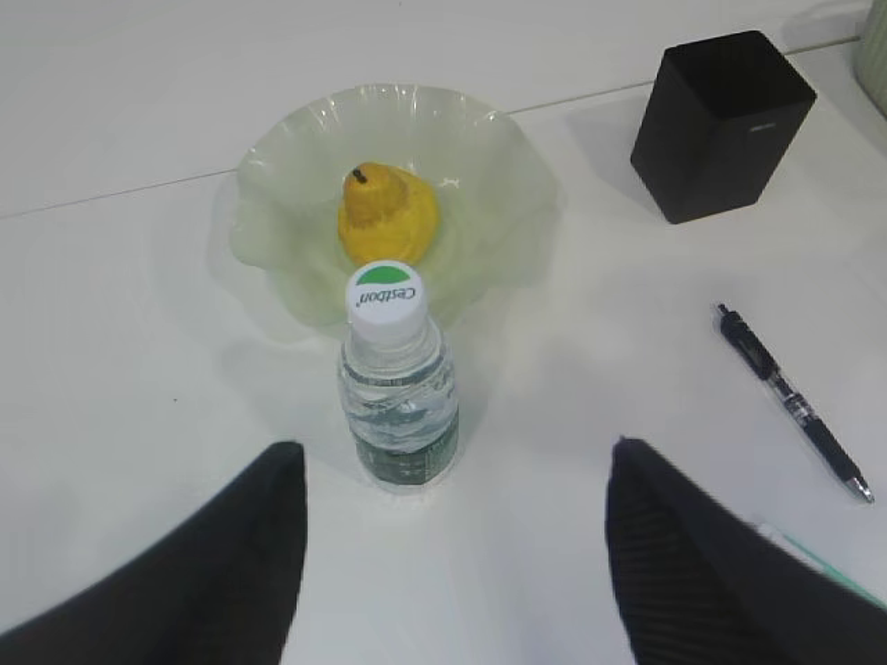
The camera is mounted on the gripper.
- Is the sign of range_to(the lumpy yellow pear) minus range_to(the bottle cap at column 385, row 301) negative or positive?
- Positive
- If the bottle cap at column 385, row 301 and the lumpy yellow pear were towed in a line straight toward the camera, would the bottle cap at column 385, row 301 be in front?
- Yes
